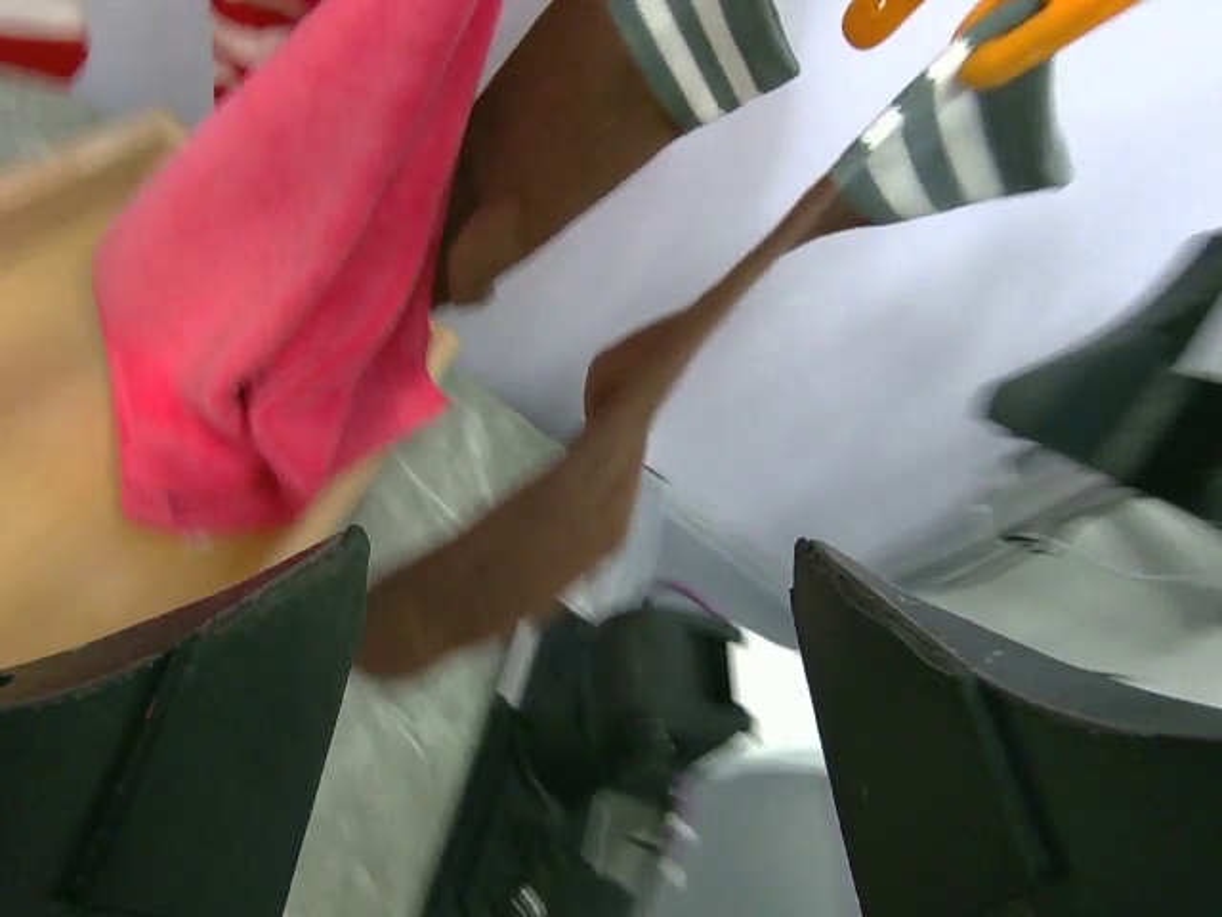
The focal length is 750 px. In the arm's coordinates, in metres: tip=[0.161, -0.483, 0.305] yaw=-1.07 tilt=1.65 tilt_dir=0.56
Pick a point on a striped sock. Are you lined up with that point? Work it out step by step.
Striped sock: pixel (948, 148)
Going straight down, the gripper lands at: (172, 883)
Offset right in the picture ≈ 0.045 m
Offset up in the picture ≈ 0.096 m
Picture right, in the arm's axes = (cos(yaw), sin(yaw)) = (cos(-1.07), sin(-1.07)) = (0.480, -0.877)
Picture up, in the arm's axes = (-sin(yaw), cos(yaw)) = (0.877, 0.480)
Move = offset right * picture right + offset up * picture up = 0.045 * (0.480, -0.877) + 0.096 * (0.877, 0.480) = (0.106, 0.007) m
Goal = tip + move = (0.161, -0.483) + (0.106, 0.007) = (0.267, -0.476) m
Distance to move = sqrt(0.106^2 + 0.007^2) = 0.106 m
Lined up (within 0.02 m)? 0.106 >= 0.02, so no
